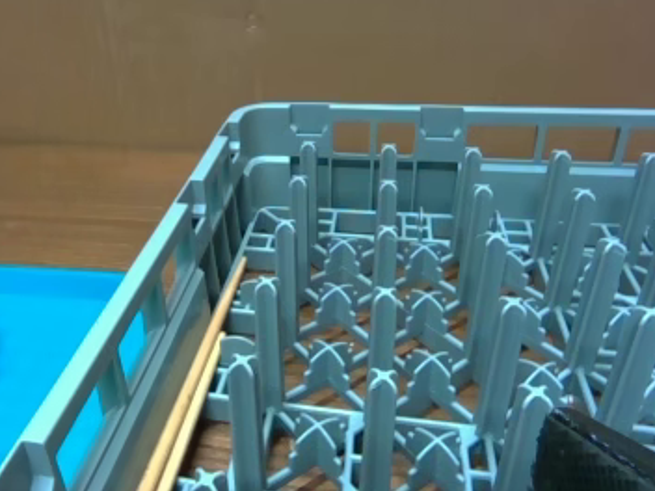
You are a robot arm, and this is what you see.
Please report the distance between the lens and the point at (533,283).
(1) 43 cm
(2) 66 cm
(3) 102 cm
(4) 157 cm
1
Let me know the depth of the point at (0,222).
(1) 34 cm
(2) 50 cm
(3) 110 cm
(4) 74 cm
2
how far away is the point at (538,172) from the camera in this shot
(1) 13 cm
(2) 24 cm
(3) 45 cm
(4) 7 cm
3
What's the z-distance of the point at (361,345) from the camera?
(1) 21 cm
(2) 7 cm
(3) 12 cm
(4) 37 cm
4
